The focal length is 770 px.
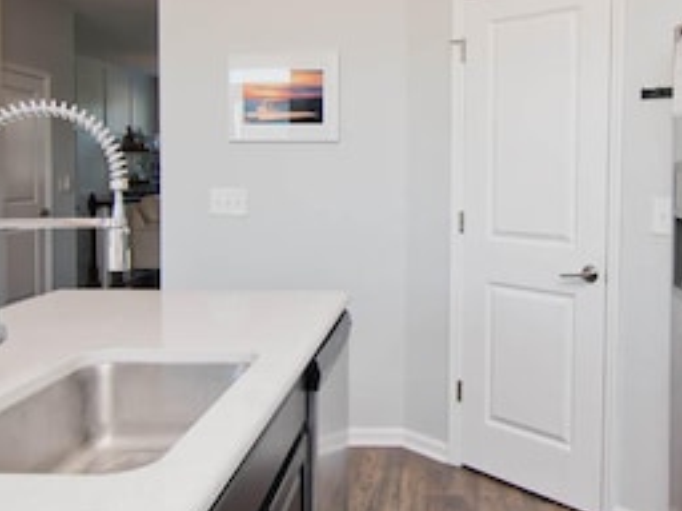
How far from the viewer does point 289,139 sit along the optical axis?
3586mm

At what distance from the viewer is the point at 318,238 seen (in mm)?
3624

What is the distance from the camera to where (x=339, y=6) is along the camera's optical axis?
11.5 ft

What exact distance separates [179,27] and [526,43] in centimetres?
163

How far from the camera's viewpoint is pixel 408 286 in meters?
3.55

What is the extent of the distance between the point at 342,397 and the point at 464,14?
70.3 inches

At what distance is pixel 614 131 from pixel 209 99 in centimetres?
188

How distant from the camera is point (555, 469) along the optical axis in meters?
2.98

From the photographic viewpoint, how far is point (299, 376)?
1.64m

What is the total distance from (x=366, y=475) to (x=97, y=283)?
6.15 m

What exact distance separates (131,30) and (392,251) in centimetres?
588

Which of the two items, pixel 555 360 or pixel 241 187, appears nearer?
pixel 555 360

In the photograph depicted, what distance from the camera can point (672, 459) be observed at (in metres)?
2.41

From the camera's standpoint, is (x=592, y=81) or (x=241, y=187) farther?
(x=241, y=187)

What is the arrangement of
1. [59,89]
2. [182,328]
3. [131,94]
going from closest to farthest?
[182,328], [59,89], [131,94]

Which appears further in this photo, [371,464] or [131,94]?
[131,94]

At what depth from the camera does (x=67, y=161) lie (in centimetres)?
732

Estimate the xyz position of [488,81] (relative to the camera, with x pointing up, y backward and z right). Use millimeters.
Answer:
(727, -3094, 621)

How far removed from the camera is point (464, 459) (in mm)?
3345

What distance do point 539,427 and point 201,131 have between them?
201 centimetres

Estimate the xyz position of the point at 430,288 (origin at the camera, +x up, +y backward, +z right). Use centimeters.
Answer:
(-14, -346, 41)

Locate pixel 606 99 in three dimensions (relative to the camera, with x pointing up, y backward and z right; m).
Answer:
(0.57, -2.70, 0.98)

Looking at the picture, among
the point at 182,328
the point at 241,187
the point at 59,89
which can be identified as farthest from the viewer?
the point at 59,89
